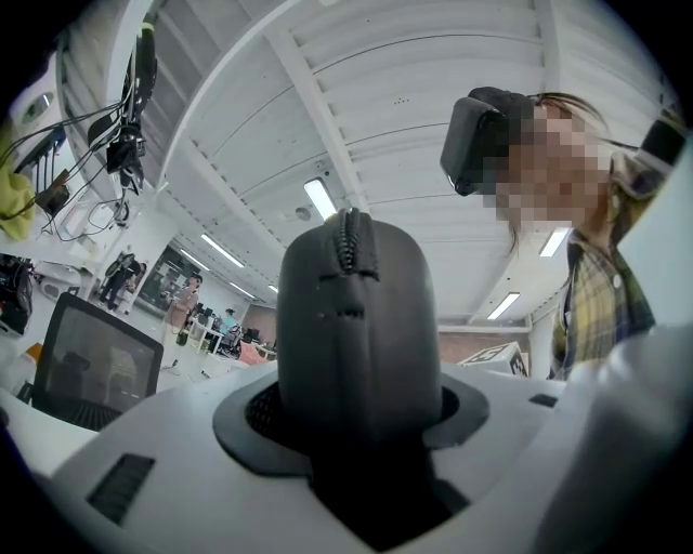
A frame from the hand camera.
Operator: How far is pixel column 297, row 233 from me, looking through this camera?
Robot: It's about 2944 mm away.
